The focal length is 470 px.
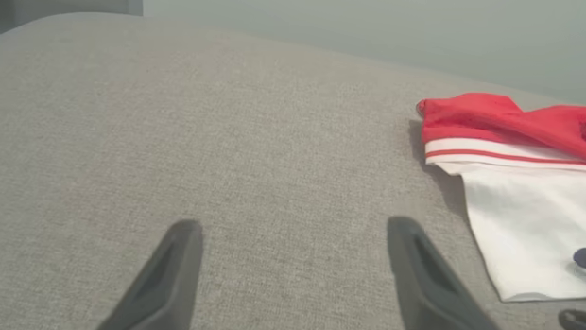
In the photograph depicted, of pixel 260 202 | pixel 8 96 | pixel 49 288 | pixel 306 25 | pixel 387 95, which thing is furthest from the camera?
pixel 306 25

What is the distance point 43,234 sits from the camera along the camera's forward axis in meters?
0.23

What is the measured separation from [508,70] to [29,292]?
2.536 feet

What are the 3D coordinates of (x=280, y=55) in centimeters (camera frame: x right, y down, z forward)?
(-1.2, -10.3, 44.4)

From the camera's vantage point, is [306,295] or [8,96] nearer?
[306,295]

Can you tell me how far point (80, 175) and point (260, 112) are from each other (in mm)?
129

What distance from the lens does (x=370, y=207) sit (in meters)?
0.27

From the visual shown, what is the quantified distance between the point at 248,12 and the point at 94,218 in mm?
607

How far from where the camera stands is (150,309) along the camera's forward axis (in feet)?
0.26

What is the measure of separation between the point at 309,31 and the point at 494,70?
12.43 inches

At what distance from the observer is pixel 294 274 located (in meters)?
0.23

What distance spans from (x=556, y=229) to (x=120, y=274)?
8.84 inches

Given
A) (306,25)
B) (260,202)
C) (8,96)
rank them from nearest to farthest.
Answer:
(260,202), (8,96), (306,25)

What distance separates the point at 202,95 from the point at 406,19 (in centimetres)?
50.3

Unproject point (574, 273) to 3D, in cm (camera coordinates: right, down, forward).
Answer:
(15.0, 5.8, 24.7)

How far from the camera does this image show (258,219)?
251 mm

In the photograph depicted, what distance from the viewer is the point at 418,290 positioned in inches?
3.19

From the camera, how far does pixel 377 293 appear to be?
22.4 centimetres

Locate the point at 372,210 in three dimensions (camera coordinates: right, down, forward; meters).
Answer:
(0.045, 0.026, 0.268)

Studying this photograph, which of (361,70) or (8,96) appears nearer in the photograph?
(8,96)

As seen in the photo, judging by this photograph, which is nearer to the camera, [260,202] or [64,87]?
[260,202]

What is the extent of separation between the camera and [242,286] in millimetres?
218

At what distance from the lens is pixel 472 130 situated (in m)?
0.30
